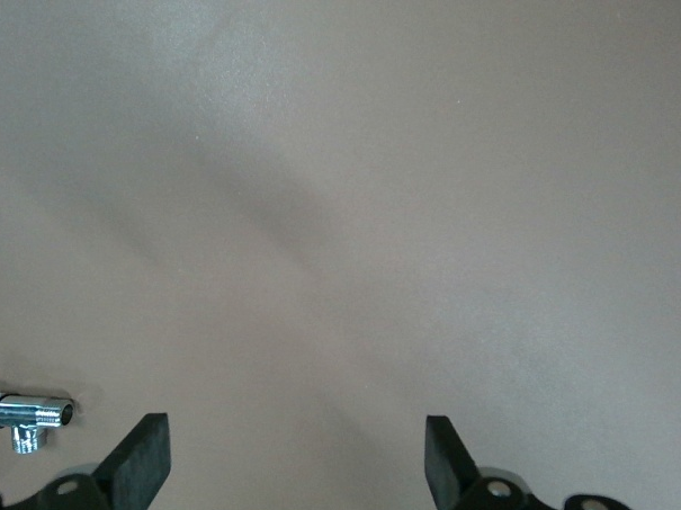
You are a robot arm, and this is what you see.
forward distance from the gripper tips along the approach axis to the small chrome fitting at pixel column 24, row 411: 12.5 centimeters
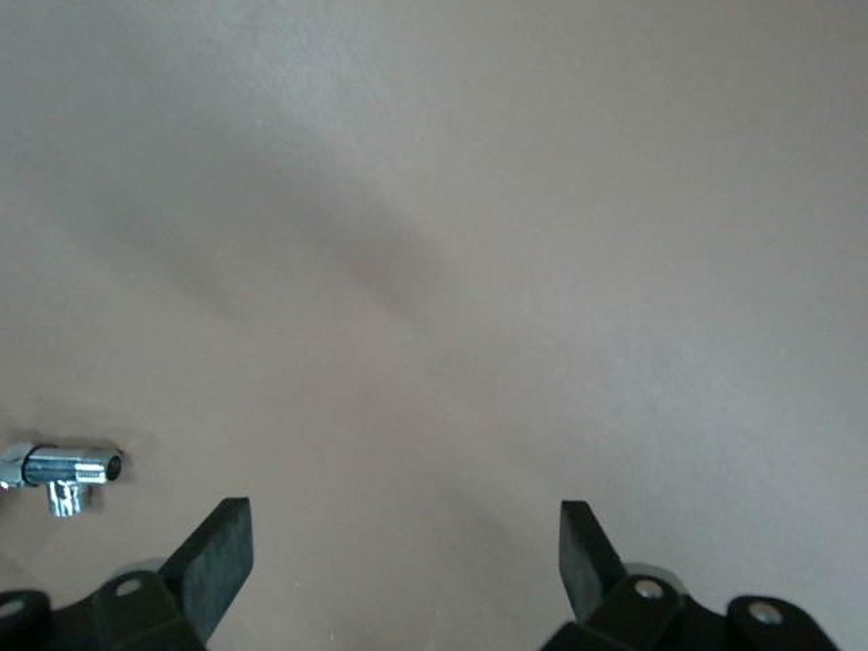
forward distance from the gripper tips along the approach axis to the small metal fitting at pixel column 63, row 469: 12.3 centimeters
